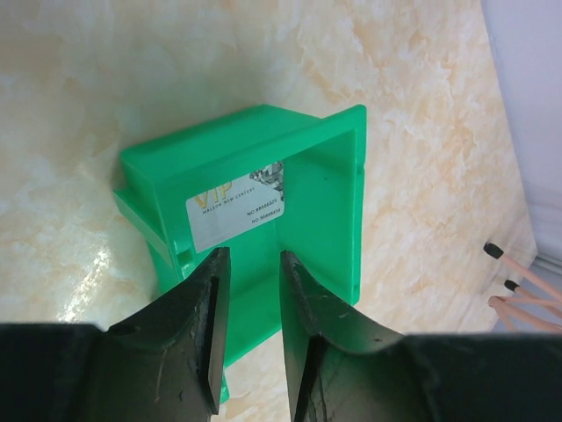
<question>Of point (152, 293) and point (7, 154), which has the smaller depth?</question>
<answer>point (7, 154)</answer>
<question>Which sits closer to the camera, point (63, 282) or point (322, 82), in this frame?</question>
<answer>point (63, 282)</answer>
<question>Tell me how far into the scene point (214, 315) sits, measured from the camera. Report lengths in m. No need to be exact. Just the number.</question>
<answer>0.10</answer>
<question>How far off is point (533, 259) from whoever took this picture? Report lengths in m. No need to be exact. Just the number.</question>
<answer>0.99</answer>
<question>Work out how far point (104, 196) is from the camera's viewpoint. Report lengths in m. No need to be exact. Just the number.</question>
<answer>0.20</answer>
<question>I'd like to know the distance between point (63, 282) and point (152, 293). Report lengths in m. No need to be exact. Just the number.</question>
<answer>0.06</answer>
